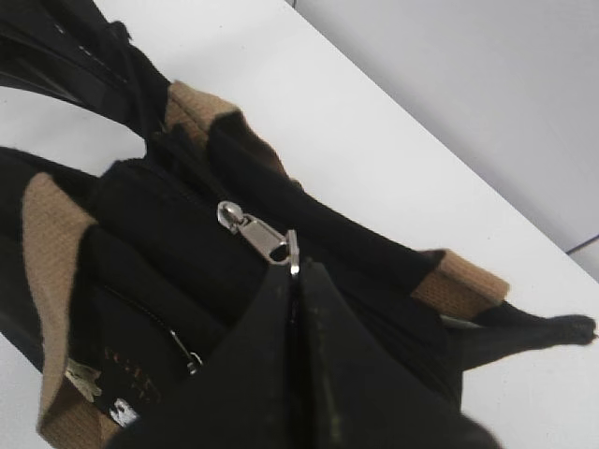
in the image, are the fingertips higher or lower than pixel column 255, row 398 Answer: Higher.
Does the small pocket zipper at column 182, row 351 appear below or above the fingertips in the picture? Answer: Below.
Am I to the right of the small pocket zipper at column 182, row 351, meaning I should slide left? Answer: Yes.
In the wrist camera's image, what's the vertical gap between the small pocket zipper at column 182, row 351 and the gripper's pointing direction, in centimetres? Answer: 4.3 down
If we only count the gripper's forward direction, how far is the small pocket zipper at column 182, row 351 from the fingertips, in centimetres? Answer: 3.2
